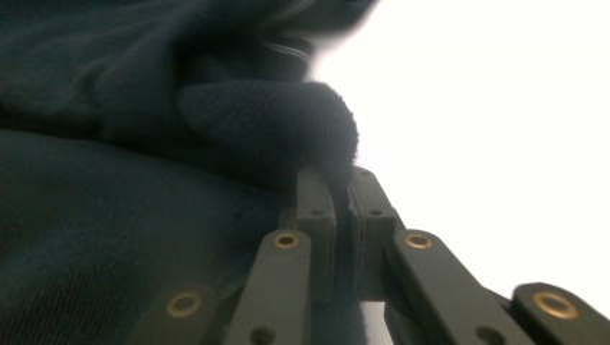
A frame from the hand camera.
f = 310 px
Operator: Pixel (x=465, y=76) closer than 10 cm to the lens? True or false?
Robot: false
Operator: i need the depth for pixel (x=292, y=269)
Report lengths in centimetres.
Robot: 6.4 cm
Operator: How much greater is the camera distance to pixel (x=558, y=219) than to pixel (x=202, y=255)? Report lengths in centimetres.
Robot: 4.1 cm
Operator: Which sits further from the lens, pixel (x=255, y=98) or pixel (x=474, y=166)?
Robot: pixel (x=474, y=166)
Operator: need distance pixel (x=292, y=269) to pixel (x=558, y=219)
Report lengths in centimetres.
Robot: 15.4 cm
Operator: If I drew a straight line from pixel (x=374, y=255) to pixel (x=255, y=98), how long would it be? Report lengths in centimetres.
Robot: 7.4 cm
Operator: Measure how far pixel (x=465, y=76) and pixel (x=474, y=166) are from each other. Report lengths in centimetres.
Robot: 7.3 cm
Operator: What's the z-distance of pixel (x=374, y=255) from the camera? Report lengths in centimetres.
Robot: 8.1 cm
